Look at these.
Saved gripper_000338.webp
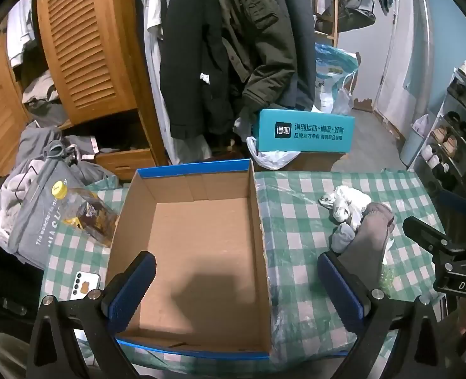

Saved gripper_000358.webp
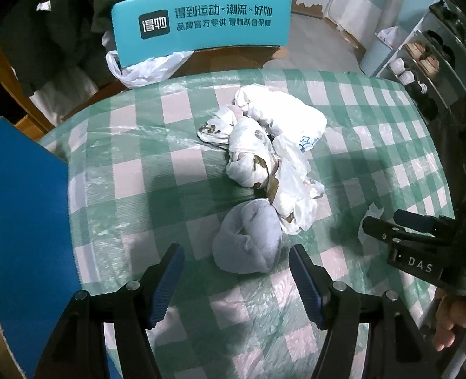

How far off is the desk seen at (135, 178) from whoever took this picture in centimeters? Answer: 16.5
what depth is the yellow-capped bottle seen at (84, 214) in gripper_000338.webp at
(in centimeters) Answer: 27.0
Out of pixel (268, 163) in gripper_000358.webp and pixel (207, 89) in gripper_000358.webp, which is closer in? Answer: pixel (268, 163) in gripper_000358.webp
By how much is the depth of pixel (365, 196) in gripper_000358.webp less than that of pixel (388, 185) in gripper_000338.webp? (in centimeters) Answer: 23.0
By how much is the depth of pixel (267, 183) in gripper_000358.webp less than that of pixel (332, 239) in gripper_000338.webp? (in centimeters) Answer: 18.5
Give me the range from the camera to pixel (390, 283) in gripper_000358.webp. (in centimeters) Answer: 16.6
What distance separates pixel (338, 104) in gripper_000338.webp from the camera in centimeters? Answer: 56.1
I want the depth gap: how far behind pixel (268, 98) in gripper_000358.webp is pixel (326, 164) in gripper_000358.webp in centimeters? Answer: 3.7
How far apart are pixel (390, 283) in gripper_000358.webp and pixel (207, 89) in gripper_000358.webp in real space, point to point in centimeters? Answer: 32.6
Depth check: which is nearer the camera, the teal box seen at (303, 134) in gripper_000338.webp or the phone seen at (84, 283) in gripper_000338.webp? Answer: phone
